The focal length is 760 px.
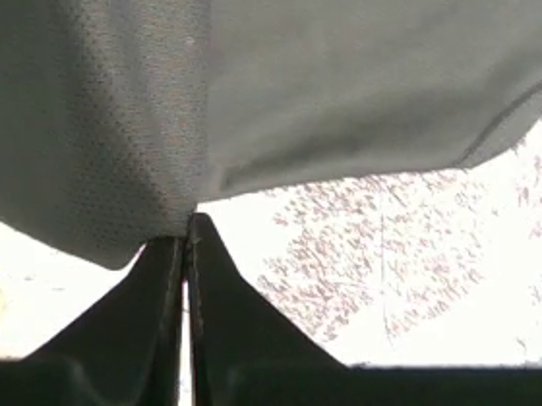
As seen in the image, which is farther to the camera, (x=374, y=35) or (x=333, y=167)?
(x=333, y=167)

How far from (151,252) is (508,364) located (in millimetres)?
281

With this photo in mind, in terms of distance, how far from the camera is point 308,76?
228 millimetres

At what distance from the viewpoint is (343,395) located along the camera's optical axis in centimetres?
3.4

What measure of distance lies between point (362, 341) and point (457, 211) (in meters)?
0.066

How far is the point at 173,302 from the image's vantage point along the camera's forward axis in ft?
0.324

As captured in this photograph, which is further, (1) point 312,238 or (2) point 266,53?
(1) point 312,238

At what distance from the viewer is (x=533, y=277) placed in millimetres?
331

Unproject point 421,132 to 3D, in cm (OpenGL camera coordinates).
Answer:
(4.9, 2.4, -25.9)

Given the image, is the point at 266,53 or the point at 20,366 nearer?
the point at 20,366

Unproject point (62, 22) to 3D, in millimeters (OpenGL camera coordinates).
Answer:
(-35, 31, -125)

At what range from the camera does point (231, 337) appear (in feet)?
0.281

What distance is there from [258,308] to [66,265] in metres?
0.154

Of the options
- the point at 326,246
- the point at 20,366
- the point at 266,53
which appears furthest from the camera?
the point at 326,246

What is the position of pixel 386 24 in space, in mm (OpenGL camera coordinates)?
(34, 54, -228)

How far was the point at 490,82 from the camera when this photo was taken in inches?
10.14

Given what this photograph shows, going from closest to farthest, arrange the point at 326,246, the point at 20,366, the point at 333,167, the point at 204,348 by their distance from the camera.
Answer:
the point at 20,366
the point at 204,348
the point at 333,167
the point at 326,246

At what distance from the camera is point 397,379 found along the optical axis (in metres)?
0.035

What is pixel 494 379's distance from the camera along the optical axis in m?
0.035

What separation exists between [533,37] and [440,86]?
0.035 metres

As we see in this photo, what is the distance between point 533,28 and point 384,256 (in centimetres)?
9.5

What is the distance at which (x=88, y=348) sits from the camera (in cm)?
8.0

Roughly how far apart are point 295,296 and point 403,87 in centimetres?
8.7
